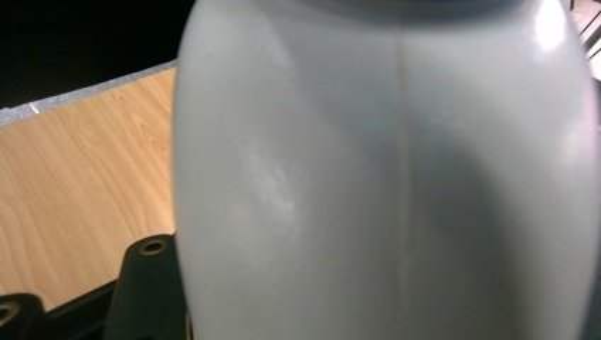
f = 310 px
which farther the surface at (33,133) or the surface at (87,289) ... The surface at (33,133)
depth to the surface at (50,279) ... 29.4 cm
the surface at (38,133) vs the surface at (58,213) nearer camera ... The surface at (58,213)
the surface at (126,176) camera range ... 37.8 cm
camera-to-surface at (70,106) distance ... 44.5 cm
